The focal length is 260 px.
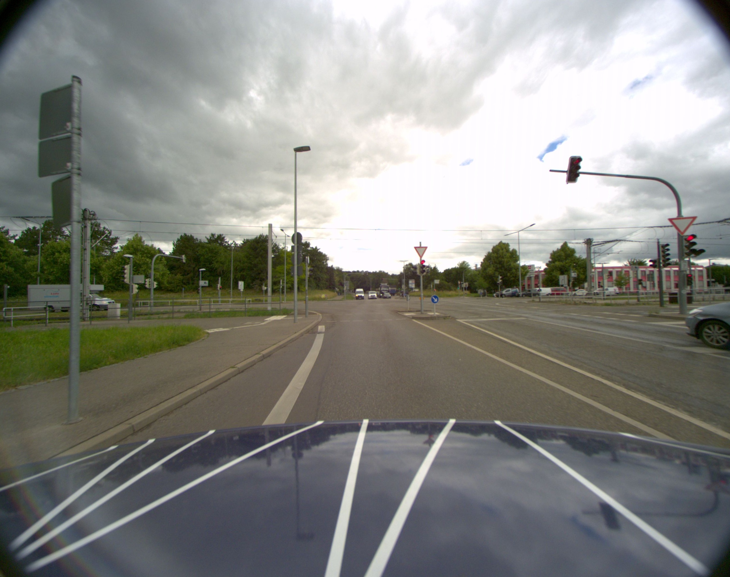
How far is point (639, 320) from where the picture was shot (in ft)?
34.0

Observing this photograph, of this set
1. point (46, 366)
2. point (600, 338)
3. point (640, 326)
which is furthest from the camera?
point (640, 326)

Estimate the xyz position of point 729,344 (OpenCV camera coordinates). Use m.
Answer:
(7.51, 1.09, 5.30)

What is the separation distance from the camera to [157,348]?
6.80 metres

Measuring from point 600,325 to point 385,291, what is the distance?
59.4 m

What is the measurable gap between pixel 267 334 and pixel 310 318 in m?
5.47

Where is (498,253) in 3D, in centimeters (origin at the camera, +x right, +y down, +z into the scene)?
(3017, -859, 5866)

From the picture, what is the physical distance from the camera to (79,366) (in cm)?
512

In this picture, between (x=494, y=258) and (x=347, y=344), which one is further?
(x=494, y=258)

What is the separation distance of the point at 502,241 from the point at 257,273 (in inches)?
2380

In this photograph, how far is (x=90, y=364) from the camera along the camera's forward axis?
5.33m

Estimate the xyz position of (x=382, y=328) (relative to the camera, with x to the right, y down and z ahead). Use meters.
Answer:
(0.67, 1.57, 10.80)

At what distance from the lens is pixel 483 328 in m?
9.88

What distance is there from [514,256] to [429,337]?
2395 inches

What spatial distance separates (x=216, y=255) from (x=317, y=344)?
6686 centimetres

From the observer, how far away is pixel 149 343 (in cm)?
735

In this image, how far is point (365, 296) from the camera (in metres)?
60.8

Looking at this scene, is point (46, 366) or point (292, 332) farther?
point (292, 332)

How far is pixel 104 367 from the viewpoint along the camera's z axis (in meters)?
5.48

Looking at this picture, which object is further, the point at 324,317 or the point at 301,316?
the point at 301,316

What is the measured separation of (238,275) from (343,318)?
185 ft

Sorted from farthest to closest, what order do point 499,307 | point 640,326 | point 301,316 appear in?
point 499,307
point 301,316
point 640,326

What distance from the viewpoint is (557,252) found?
6071cm
